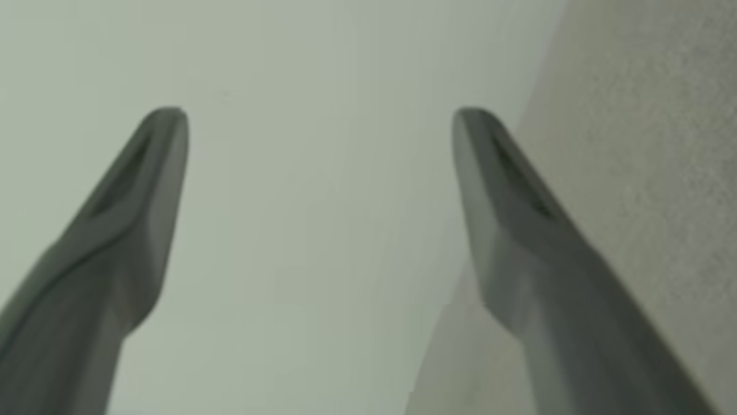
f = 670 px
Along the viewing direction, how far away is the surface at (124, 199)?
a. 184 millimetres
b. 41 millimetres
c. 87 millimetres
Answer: c. 87 millimetres
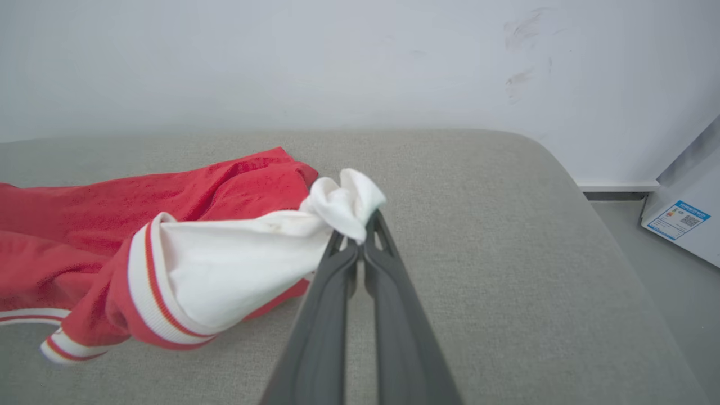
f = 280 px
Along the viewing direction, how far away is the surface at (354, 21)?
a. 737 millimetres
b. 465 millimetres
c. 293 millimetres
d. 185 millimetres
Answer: b. 465 millimetres
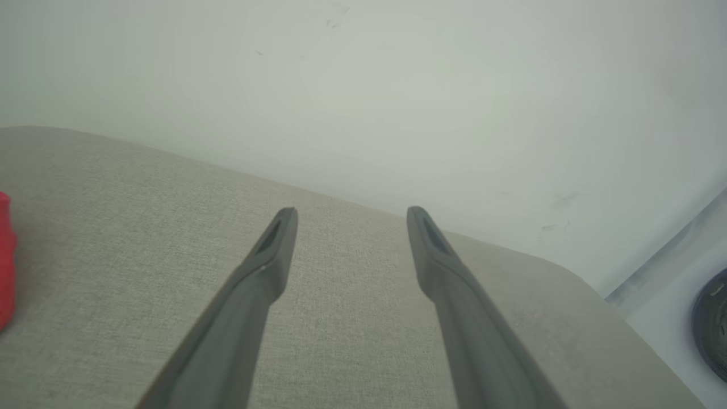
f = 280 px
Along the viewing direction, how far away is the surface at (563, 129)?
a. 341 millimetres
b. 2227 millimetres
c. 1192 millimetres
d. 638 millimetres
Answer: d. 638 millimetres
